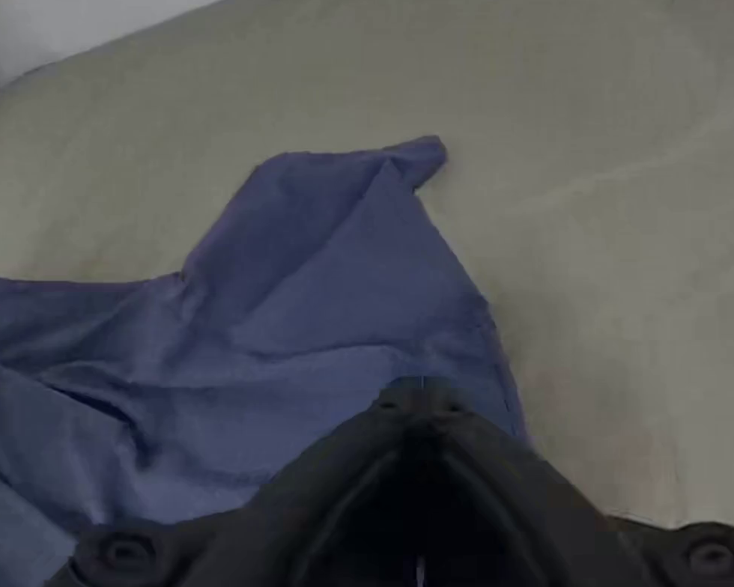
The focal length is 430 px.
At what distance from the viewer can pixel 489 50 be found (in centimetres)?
36.5

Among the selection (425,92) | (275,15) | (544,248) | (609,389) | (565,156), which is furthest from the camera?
(275,15)

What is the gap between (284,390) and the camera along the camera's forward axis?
0.206 m

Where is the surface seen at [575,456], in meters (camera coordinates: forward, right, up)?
(0.177, 0.093, -0.081)

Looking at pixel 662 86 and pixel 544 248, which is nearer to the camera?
pixel 544 248

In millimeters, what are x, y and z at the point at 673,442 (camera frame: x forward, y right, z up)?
(164, 141, -81)

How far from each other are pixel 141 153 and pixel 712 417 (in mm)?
530

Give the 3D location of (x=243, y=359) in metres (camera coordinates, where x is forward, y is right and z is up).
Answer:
(0.219, -0.064, -0.036)

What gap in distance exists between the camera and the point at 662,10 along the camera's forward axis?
334 mm

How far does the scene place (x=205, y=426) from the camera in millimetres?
207

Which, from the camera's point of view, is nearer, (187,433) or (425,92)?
(187,433)

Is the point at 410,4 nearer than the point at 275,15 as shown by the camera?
Yes

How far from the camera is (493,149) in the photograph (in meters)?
0.287

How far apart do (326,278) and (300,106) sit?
235mm

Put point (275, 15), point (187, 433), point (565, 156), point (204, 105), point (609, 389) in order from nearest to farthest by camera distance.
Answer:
point (609, 389)
point (187, 433)
point (565, 156)
point (204, 105)
point (275, 15)

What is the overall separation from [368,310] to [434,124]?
0.609 ft

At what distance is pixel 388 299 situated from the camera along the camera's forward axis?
0.704 feet

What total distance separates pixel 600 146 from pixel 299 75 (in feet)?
1.070

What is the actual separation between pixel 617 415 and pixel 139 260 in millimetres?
340

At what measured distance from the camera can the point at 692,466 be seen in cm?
15.5

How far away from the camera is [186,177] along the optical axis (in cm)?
36.3

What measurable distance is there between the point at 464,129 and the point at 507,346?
18.1 centimetres

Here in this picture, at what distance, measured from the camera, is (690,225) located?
0.689 ft
